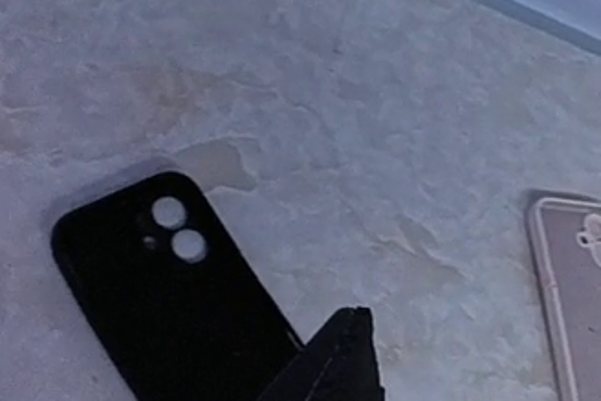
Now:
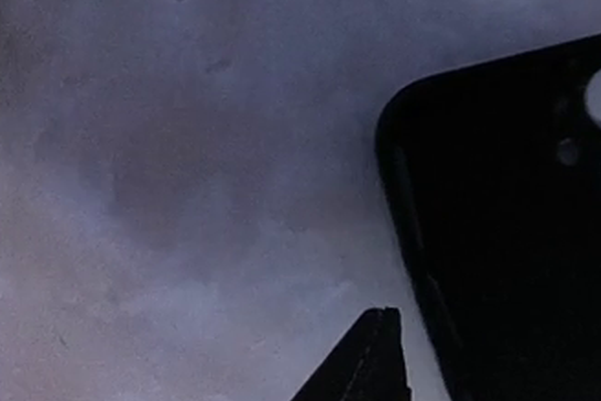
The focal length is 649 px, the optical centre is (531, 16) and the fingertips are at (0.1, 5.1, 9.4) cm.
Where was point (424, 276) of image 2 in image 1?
[94, 317]
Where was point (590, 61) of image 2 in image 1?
[150, 195]
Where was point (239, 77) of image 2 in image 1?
out of view
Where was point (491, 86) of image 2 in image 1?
[101, 214]
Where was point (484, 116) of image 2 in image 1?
[101, 229]
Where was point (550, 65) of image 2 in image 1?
[129, 199]
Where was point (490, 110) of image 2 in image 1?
[104, 226]
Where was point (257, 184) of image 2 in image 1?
out of view
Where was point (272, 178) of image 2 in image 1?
[6, 283]
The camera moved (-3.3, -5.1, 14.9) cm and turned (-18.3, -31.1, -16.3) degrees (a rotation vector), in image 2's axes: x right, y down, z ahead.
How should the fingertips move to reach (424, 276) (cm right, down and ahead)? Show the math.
Same point in image 1: (94, 317)
Lens distortion: too large to triangulate
Depth: about 13.2 cm
Right of the camera: about -2.3 cm
Down from the camera: about 5.7 cm
From the fingertips = (right, down, depth) - fingertips = (-2.3, 5.7, 13.2) - (0.1, 5.1, 9.4) = (-2.4, 0.6, 3.8) cm
Is that point where the fingertips would close? no
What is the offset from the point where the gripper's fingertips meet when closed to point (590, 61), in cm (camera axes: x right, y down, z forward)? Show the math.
Same point in image 1: (150, 195)
Lens distortion: too large to triangulate
Depth: about 15.2 cm
Right of the camera = (x - centre x) * depth / focal length = (590 - 531) * 15.2 / 649 = 1.4 cm
Down from the camera = (y - centre y) * depth / focal length = (61 - 16) * 15.2 / 649 = 1.1 cm
From the fingertips = (right, down, depth) - fingertips = (1.4, 1.1, 15.2) - (0.1, 5.1, 9.4) = (1.3, -4.0, 5.8) cm
Is that point where the fingertips would close? no
